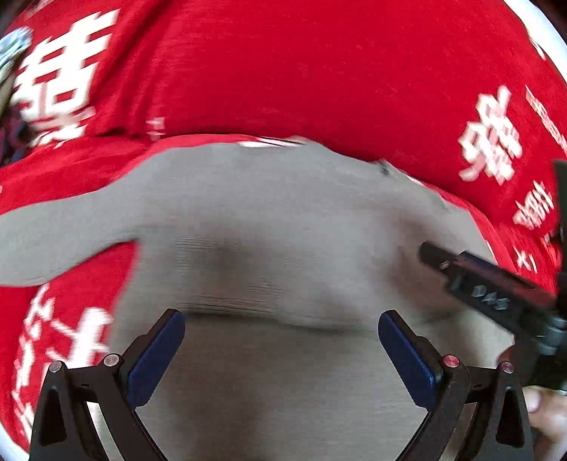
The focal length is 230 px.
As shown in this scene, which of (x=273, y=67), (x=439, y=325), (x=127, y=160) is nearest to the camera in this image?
(x=439, y=325)

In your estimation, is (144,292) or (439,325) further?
(439,325)

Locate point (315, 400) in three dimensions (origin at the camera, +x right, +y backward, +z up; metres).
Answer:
(0.021, -0.118, -0.108)

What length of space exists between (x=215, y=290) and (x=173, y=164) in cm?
16.8

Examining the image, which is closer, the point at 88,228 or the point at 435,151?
the point at 88,228

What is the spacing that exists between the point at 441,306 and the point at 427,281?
0.098ft

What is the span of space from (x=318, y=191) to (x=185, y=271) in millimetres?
167

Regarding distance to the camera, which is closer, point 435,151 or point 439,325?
point 439,325

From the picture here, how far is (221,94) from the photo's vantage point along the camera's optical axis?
280mm

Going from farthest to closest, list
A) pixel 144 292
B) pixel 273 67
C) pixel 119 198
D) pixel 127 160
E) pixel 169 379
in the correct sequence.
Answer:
pixel 127 160, pixel 273 67, pixel 119 198, pixel 144 292, pixel 169 379

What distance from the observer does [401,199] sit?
11.28 inches

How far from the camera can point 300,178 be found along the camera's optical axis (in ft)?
0.876

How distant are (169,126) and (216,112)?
9.3 cm

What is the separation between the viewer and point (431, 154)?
0.314 m

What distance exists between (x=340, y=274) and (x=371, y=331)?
0.053m

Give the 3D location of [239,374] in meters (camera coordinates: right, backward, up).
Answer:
(-0.027, -0.121, -0.088)

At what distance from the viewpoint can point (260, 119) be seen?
0.311 m

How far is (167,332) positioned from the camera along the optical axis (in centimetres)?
8.5

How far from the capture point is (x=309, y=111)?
0.956 ft

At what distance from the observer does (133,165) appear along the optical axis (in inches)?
10.58

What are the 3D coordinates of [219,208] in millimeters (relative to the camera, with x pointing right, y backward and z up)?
(-59, -208, 20)

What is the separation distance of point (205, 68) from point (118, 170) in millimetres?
197

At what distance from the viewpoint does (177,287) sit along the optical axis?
0.481 ft
